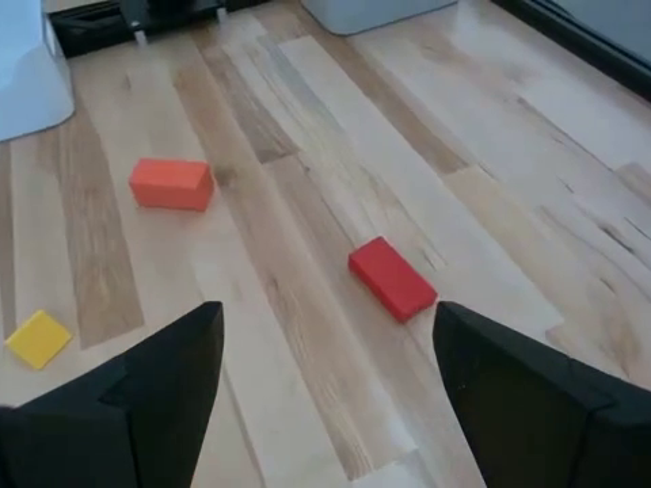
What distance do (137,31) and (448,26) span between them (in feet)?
1.223

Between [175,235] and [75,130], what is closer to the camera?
[175,235]

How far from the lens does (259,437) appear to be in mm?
262

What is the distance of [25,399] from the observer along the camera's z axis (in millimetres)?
275

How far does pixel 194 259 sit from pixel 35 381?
0.137 meters

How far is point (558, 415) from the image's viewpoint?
6.7cm

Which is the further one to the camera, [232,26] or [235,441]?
[232,26]

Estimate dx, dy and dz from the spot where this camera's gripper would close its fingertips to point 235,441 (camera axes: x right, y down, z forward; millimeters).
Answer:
(-56, 100, 151)

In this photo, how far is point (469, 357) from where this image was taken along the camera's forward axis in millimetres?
91

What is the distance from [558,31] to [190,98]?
0.407 metres

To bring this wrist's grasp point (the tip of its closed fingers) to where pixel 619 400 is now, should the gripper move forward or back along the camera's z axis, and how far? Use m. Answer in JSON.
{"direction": "back", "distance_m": 0.046}

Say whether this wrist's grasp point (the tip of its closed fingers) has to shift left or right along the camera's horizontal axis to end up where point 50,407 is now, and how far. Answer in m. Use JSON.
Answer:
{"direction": "left", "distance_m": 0.038}

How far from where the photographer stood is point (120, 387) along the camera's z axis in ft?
0.204

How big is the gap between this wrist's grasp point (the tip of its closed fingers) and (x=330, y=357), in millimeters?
190

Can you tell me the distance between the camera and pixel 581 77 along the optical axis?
463 mm

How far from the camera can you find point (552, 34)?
0.504m

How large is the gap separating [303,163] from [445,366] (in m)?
0.318

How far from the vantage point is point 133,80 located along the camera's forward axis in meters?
0.489

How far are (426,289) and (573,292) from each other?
104 mm

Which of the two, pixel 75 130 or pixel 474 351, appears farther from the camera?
pixel 75 130

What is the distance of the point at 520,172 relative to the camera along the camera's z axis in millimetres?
388

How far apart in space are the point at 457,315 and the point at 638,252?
308 millimetres

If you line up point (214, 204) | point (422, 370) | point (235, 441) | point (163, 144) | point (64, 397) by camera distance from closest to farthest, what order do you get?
1. point (64, 397)
2. point (235, 441)
3. point (422, 370)
4. point (214, 204)
5. point (163, 144)

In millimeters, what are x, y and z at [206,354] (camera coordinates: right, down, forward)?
(-25, 23, 89)

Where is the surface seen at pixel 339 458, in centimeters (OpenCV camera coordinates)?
(0.8, 12.4, 25.5)

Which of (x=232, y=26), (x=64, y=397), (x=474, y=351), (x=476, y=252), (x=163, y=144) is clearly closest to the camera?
(x=64, y=397)

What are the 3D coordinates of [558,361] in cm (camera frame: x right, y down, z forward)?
(3.9, 2.0, 7.7)
